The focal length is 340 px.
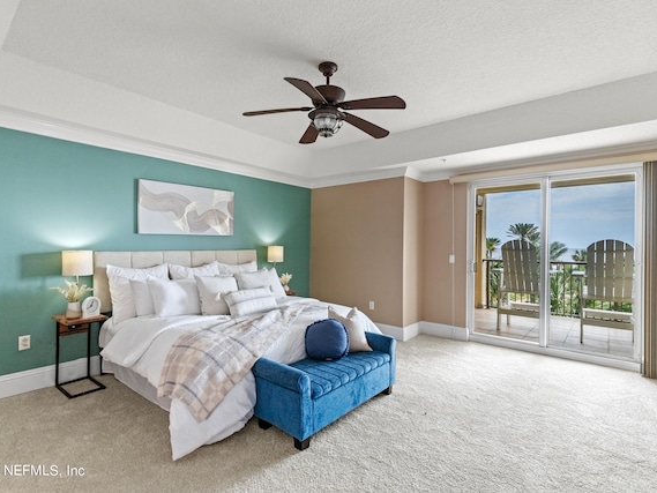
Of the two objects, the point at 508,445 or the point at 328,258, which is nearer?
the point at 508,445

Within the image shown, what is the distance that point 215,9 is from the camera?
2.12 meters

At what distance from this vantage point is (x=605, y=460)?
2257 millimetres

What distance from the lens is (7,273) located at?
306 centimetres

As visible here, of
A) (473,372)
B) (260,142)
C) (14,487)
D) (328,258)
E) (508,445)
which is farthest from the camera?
(328,258)

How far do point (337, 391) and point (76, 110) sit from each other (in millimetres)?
3390

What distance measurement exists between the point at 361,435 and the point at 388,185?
352 cm

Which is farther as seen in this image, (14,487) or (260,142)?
(260,142)

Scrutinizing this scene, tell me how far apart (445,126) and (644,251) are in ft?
8.25

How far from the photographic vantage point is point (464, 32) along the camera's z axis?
2.34 metres

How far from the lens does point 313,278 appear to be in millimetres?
6022

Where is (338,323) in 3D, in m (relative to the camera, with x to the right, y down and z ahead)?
(0.09, 0.66, 2.93)

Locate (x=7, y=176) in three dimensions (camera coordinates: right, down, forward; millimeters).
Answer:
(-2860, -627, 3053)

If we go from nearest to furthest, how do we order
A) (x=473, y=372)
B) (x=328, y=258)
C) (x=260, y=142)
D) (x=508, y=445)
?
(x=508, y=445) → (x=473, y=372) → (x=260, y=142) → (x=328, y=258)

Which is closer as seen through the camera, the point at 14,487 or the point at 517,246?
the point at 14,487

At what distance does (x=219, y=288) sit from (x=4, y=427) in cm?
189

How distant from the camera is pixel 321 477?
2.05 meters

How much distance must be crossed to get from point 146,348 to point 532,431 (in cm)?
311

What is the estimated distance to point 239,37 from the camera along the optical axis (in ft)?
7.90

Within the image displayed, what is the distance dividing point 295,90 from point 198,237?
2303mm

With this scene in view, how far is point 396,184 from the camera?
197 inches

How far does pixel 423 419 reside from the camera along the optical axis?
2.73 metres

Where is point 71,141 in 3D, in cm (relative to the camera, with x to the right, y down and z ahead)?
(-255, -104, 340)
